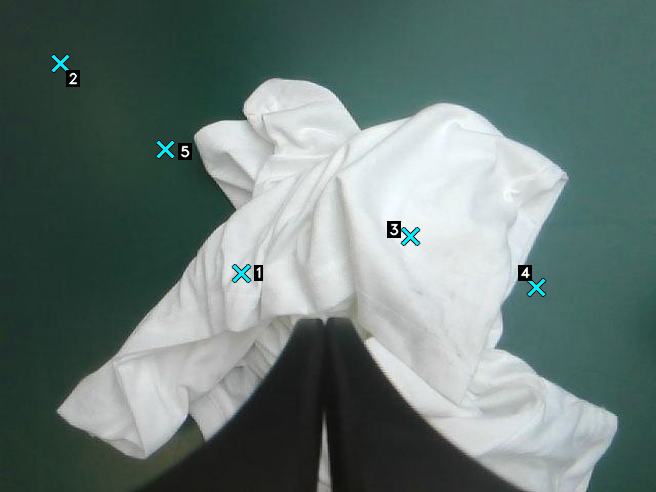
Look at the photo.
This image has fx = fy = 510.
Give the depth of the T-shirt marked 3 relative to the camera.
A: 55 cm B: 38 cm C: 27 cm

C

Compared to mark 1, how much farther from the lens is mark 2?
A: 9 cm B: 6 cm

A

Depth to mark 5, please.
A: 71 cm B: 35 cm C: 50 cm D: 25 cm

B

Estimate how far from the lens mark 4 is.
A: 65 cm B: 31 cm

B

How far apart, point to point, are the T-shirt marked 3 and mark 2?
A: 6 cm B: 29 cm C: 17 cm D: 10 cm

B

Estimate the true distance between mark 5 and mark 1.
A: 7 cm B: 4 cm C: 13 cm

C

